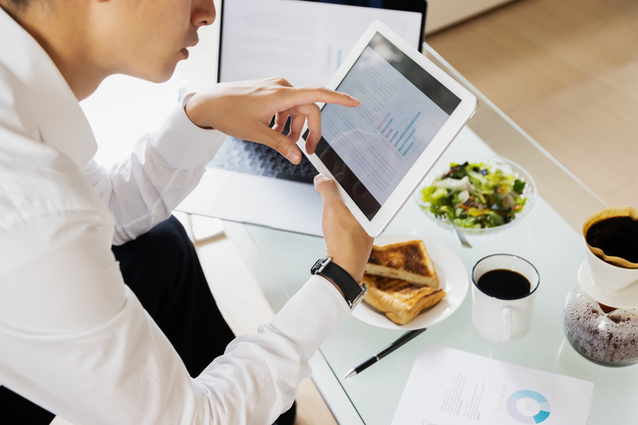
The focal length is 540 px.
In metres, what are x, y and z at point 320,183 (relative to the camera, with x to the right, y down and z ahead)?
(0.00, -0.05, 0.97)

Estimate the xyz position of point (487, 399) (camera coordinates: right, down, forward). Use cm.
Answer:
(25, 28, 81)

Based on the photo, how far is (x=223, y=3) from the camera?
4.65ft

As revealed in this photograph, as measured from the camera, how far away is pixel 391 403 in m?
0.85

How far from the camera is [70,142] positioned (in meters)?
0.80

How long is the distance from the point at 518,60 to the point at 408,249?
2.17 m

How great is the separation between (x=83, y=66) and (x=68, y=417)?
50cm

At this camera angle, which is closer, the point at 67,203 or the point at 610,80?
the point at 67,203

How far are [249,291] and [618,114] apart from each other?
1.81m

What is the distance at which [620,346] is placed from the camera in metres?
0.79

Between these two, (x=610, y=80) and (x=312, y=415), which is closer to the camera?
(x=312, y=415)

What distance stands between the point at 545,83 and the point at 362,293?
7.17 ft

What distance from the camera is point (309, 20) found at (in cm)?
134

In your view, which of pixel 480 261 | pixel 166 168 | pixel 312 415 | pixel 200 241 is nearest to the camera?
pixel 480 261

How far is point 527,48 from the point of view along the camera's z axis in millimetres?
2891

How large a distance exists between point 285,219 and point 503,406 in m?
0.61

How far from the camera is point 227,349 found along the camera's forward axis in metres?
0.83

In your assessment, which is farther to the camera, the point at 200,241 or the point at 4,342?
the point at 200,241

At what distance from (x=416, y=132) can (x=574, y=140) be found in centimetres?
177

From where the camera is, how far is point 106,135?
1.98 m

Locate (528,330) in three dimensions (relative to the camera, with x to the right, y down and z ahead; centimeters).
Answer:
(35, 20, 91)

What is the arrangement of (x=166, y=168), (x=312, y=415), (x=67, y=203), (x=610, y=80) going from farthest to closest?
(x=610, y=80)
(x=312, y=415)
(x=166, y=168)
(x=67, y=203)

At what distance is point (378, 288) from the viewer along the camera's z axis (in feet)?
3.18
